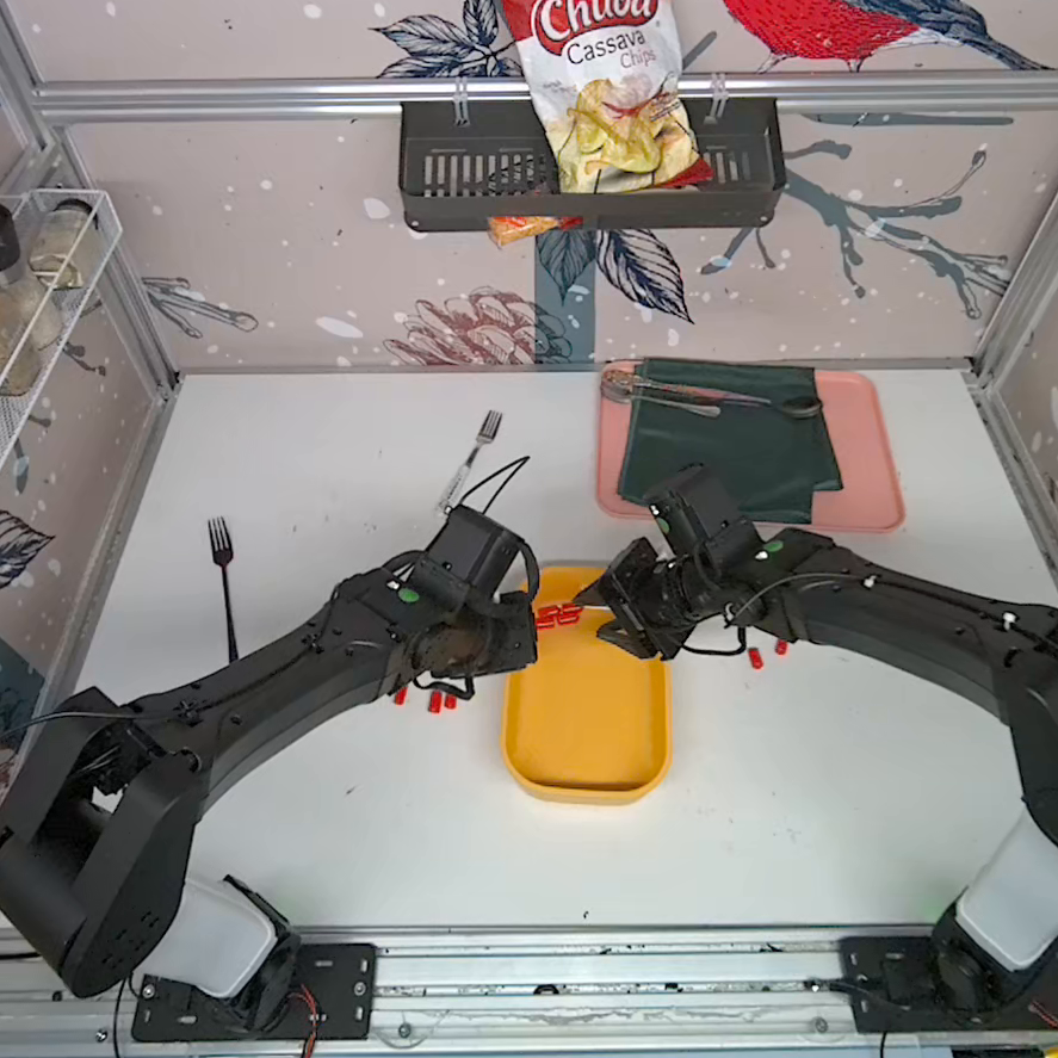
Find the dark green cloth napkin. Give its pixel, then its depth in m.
(692, 428), 1.168 m
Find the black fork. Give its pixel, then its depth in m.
(218, 530), 1.051 m
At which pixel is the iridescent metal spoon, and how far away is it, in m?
(625, 387), 1.205 m
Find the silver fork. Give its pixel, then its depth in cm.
(489, 431), 115.8 cm
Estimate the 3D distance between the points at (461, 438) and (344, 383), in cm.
21.7
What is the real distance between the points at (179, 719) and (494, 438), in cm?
70.9
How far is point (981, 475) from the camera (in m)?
1.112
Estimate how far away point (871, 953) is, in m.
0.759
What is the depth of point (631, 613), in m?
0.792
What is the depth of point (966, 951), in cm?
65.6
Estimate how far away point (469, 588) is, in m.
0.668
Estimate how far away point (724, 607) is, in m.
0.683
